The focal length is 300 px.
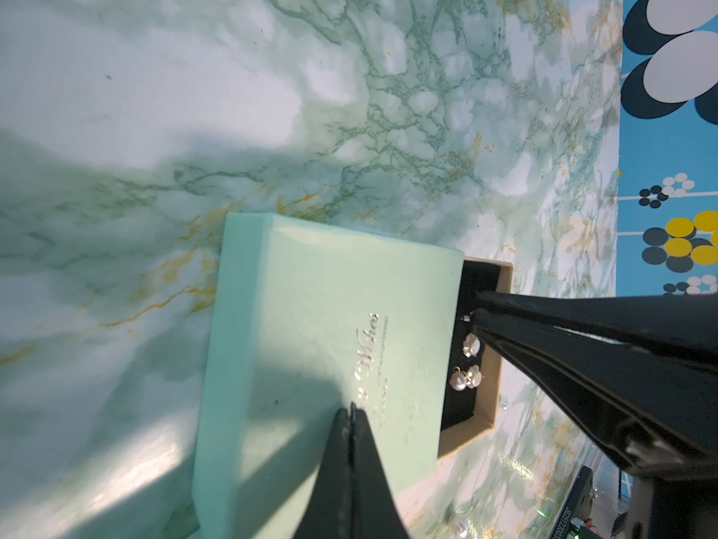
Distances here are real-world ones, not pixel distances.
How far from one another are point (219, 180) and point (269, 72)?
42 millimetres

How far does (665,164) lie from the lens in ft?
1.529

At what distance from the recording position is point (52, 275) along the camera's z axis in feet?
0.242

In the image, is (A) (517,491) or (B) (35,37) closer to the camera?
(B) (35,37)

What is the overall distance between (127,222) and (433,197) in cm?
14.6

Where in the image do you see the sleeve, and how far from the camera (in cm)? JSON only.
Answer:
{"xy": [318, 318], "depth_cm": 9.0}

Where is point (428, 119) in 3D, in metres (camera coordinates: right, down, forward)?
(0.038, -0.077, 0.167)

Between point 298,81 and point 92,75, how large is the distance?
65 mm

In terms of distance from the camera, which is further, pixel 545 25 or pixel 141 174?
pixel 545 25

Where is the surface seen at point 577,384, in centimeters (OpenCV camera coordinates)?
(9.3, 4.6, 13.8)

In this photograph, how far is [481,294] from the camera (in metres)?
0.146

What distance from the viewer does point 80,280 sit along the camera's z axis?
78mm

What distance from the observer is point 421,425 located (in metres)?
0.129

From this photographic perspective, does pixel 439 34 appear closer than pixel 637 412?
No

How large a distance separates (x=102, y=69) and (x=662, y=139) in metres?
0.647

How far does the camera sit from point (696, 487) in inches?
4.35

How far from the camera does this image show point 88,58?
7.3 cm

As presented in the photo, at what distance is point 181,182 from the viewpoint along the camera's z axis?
0.091m
